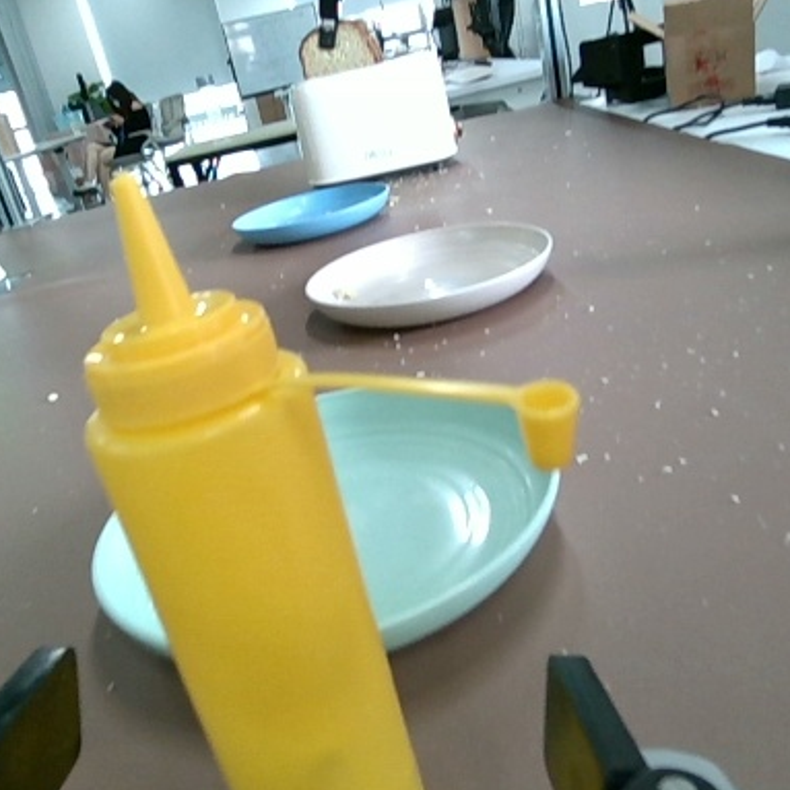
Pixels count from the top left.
Which way, left or right, should the yellow conical squeeze bottle located at <209, 450> be pushed, as seen from the camera, to bring it to the middle of the picture?

Right

In photo terms, if a rope tied to the yellow conical squeeze bottle located at <209, 450> is pulled leftwards, does the yellow conical squeeze bottle located at <209, 450> move away from the centre or toward the centre?

Away from the centre

